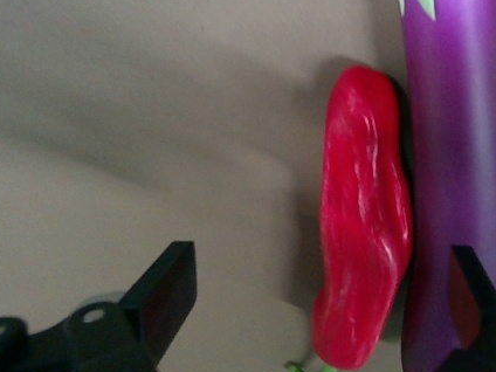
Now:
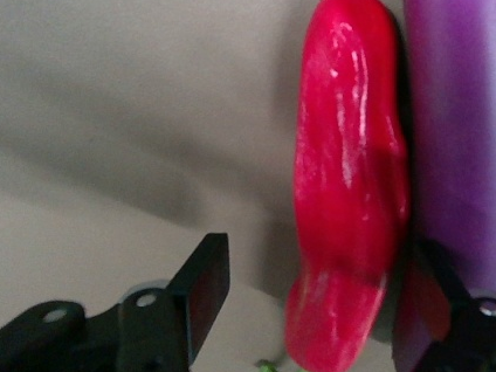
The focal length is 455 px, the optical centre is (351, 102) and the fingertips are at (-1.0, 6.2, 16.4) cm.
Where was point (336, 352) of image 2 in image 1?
[354, 351]
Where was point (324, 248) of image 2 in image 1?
[344, 268]
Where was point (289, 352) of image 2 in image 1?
[316, 352]
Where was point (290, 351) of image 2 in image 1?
[318, 351]
